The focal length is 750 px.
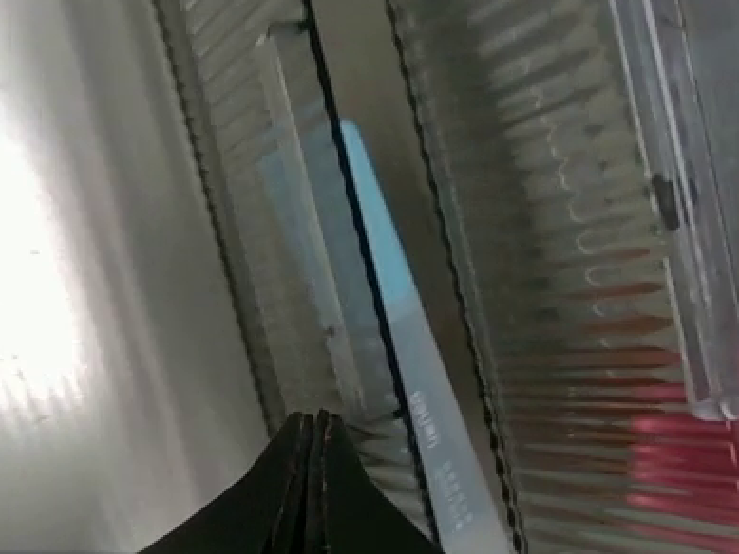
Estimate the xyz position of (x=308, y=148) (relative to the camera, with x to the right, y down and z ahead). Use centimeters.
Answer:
(-1.1, -2.4, 14.1)

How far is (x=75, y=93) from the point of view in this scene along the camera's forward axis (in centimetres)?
20.9

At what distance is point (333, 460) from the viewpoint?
11.4 cm

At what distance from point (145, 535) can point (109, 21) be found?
14.7 centimetres

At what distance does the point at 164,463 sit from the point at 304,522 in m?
0.134

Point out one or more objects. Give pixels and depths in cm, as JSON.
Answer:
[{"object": "light-blue strip", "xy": [384, 281], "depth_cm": 14.3}]

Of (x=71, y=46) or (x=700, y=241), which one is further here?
(x=71, y=46)

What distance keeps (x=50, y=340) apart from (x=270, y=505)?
128mm

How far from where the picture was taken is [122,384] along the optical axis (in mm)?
207

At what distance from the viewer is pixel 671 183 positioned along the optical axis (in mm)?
89

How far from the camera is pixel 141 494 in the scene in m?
0.205

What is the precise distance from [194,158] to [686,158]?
0.163m

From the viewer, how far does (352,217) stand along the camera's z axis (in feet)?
0.461

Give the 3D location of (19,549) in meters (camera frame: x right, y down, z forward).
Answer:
(-0.092, 0.072, 0.187)

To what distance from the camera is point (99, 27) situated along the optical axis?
215 mm

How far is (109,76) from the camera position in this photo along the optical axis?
0.705ft

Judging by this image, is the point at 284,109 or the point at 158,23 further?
the point at 158,23

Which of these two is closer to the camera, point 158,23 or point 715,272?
point 715,272
